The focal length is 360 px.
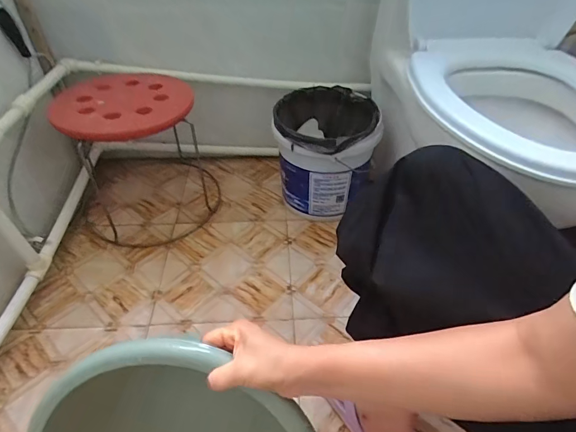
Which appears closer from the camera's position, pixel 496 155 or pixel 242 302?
pixel 496 155

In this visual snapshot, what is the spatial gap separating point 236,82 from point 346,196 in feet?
1.383

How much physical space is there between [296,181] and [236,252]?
22.7 cm

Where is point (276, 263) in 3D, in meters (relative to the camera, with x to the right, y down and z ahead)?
(-0.027, 0.113, 0.850)

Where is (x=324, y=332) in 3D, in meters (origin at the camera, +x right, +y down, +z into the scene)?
(0.073, 0.238, 0.727)

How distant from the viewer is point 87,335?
2.326ft

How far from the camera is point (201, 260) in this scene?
2.797 feet

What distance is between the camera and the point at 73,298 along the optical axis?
771 mm

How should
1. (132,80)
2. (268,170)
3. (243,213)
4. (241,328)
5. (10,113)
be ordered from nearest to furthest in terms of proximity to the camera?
(241,328) → (10,113) → (132,80) → (243,213) → (268,170)

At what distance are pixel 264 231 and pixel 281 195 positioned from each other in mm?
139

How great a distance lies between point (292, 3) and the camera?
91.5 cm

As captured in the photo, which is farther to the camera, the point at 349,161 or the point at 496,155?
the point at 349,161

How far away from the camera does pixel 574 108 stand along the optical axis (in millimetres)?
687

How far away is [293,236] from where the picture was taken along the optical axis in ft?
3.007

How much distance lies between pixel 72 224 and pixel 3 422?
458 mm

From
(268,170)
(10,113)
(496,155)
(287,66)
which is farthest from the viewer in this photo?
(287,66)

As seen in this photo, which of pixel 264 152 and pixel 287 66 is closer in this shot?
pixel 264 152

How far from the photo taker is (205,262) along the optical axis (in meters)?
0.848

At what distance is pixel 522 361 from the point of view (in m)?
0.309

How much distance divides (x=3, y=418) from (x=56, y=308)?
0.211 m

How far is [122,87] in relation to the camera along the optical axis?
827 millimetres

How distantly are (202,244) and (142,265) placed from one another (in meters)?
0.146

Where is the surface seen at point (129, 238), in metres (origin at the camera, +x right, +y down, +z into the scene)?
(-0.396, 0.055, 0.892)
